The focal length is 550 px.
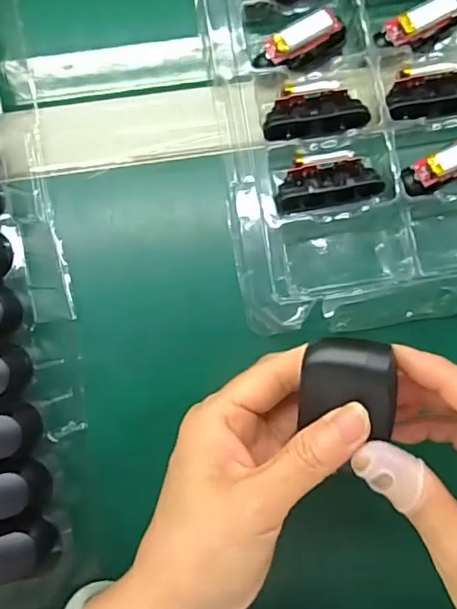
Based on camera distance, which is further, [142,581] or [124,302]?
[124,302]

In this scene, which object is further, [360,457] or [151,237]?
[151,237]

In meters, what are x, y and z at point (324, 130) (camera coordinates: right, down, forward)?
(0.057, -0.104, 0.322)

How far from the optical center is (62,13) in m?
0.38

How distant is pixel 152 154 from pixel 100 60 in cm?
7.3

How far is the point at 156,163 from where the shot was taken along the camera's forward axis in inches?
13.04

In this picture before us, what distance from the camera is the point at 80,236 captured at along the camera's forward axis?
32.9 centimetres

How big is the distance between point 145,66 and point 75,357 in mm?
186

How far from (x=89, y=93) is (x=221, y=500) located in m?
0.25

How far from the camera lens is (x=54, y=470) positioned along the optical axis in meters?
0.32

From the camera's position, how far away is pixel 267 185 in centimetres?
29.7

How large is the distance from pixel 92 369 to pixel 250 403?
0.394 ft

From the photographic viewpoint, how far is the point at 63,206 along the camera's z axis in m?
0.33

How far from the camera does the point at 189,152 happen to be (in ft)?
1.08

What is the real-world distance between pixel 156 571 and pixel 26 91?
0.899 ft

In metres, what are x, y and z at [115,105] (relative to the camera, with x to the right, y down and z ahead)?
(-0.071, -0.124, 0.340)

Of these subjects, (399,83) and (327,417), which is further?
(399,83)

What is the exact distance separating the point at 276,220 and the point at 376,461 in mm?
135

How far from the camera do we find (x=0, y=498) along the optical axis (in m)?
0.29

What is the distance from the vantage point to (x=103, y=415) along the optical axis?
1.088ft

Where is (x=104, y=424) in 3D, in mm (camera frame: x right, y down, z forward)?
(-73, 70, 332)
